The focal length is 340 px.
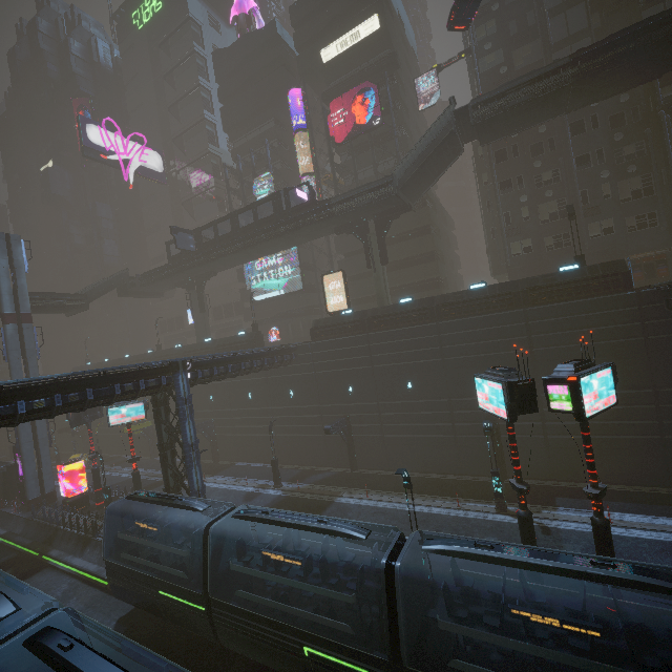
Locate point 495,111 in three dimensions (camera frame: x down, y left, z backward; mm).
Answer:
(-16169, -11473, -24234)

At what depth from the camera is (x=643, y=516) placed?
17906 mm

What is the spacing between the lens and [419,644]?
1098 cm

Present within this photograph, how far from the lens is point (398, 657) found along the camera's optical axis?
10266mm

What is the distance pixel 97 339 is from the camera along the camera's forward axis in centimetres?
7931

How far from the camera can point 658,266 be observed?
92.6 feet

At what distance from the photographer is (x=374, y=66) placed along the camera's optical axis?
1485 inches

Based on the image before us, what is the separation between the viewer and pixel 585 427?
1205cm

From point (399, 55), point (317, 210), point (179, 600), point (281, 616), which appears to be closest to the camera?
point (281, 616)

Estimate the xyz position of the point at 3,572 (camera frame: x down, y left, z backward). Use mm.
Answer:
(16957, 23799, -24062)

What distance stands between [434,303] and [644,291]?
12563 mm

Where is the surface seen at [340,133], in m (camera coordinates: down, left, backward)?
(-23.42, -0.55, -38.94)

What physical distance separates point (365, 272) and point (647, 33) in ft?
92.5

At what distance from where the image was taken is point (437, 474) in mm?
26812

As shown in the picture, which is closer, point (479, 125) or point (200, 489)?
point (200, 489)

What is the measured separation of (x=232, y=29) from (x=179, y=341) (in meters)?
63.9

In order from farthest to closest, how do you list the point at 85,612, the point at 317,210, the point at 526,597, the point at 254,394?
the point at 254,394 → the point at 317,210 → the point at 85,612 → the point at 526,597

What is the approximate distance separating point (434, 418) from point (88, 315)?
81.5m

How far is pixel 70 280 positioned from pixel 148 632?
83.0 metres

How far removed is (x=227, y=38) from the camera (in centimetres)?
6625

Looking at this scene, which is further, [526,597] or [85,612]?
[85,612]

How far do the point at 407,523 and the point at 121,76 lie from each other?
104 m
